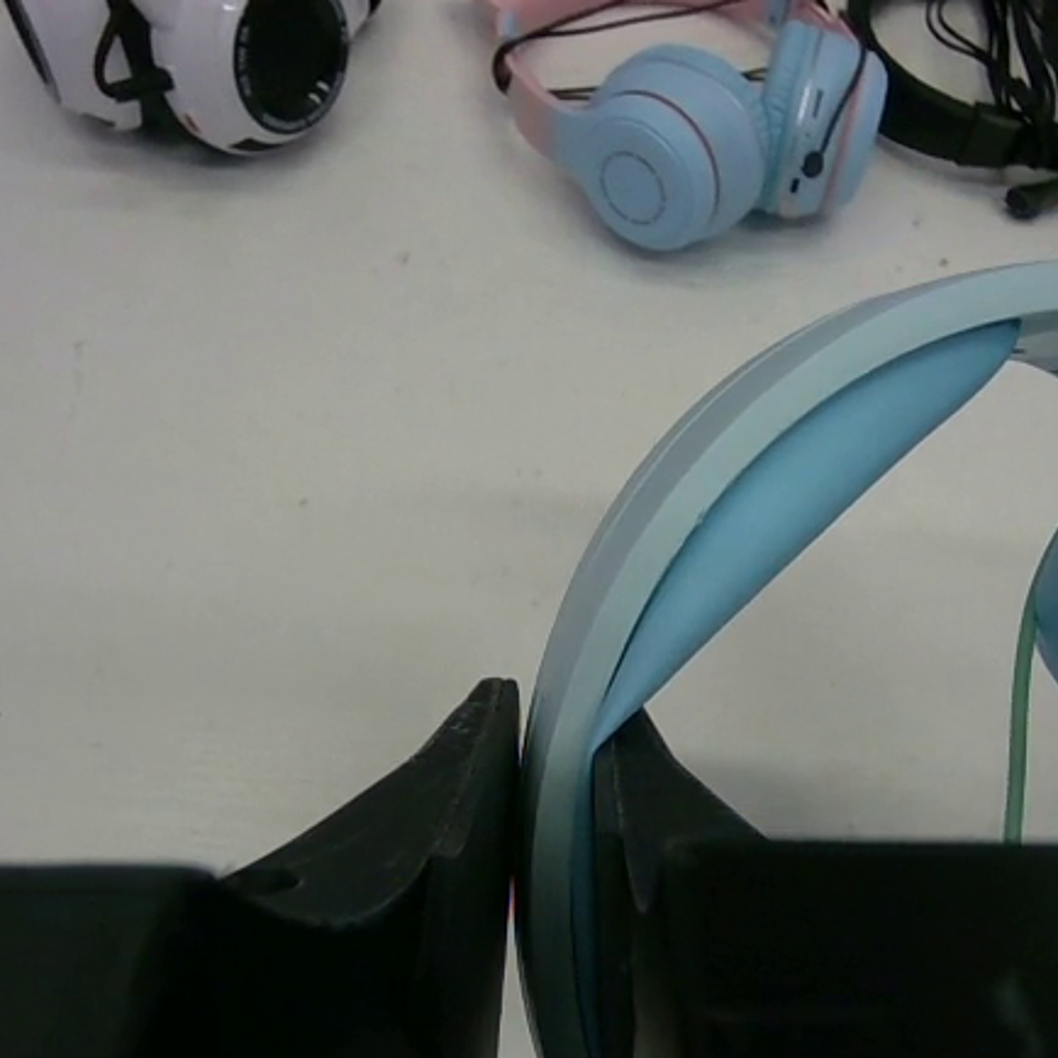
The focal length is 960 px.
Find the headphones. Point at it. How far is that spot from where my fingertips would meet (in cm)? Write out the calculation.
Where the fingertips would meet: pixel (554, 702), depth ≈ 14.9 cm
Headphones: pixel (686, 145), depth ≈ 38.4 cm
Ahead = object depth - fingertip depth = 38.4 - 14.9 = 23.5 cm
Right of the fingertips ≈ 4.4 cm
Down from the fingertips ≈ -20.0 cm
Distance = sqrt(ahead^2 + right^2 + down^2) = sqrt(23.5^2 + 4.4^2 + (-20.0)^2) = 31.2 cm
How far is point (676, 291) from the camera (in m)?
0.438
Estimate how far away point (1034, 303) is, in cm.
12.9
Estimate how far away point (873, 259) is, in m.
0.457
